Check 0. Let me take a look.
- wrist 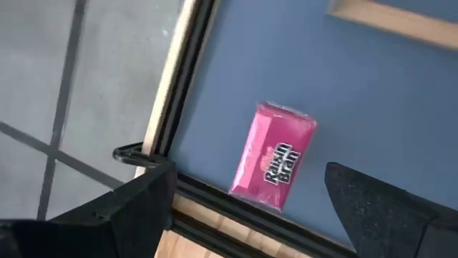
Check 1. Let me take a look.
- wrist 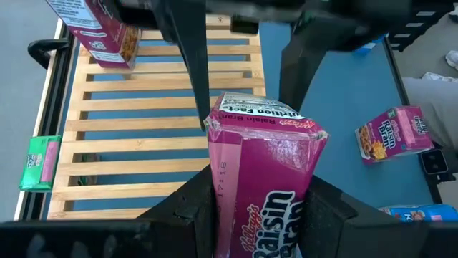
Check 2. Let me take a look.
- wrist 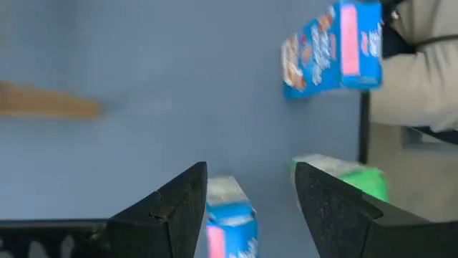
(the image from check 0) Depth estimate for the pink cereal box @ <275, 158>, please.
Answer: I'd say 16 cm.
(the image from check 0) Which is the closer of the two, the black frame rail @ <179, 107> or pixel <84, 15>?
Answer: The black frame rail @ <179, 107> is nearer the lens.
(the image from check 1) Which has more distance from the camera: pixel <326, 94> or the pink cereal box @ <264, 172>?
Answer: Pixel <326, 94> is the farther one.
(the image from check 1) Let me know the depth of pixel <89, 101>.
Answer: 29 cm or so.
